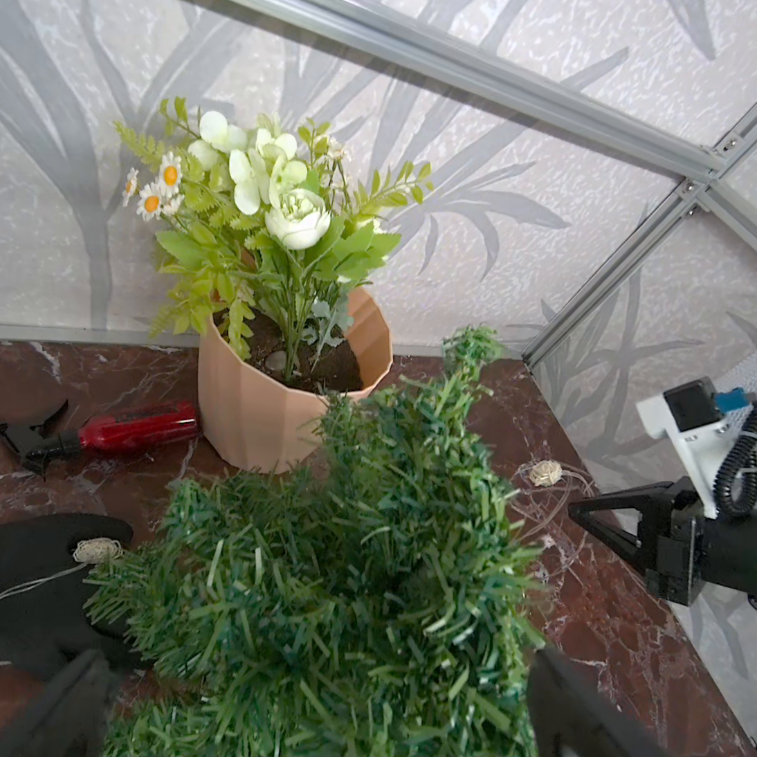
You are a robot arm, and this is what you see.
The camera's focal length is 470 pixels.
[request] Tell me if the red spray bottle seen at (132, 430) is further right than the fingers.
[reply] no
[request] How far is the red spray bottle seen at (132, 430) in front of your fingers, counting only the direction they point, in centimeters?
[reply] approx. 36.6 centimeters
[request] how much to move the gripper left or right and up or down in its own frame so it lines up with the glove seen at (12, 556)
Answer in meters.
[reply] left: 0.263 meters; down: 0.198 meters
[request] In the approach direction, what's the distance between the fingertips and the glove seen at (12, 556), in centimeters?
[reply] approx. 24.1 centimeters
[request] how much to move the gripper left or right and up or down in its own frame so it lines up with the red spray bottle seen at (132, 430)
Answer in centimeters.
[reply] left: 19.6 centimeters; down: 15.2 centimeters
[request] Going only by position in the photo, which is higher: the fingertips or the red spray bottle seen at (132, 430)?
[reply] the red spray bottle seen at (132, 430)
